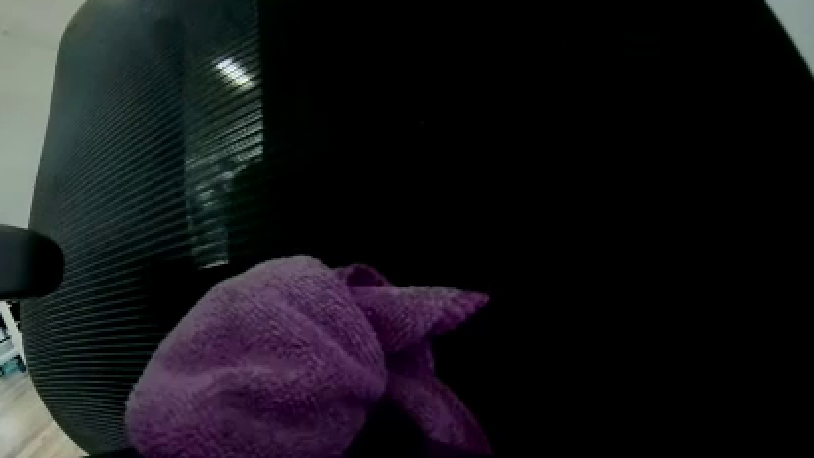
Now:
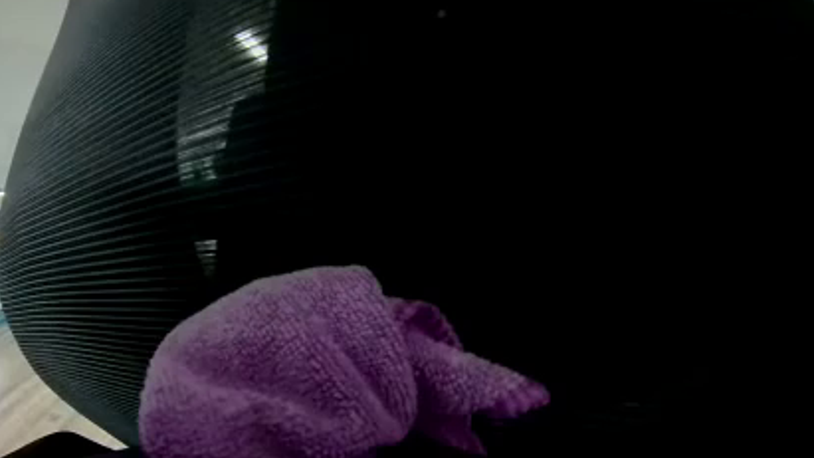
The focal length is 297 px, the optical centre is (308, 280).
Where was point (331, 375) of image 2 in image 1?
moved
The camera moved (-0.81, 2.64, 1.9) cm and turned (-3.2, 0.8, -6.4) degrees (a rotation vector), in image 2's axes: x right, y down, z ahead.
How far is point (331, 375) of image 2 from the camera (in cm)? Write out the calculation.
In image 1: it moved, so can't triangulate
Estimated depth ~ 7.7 cm
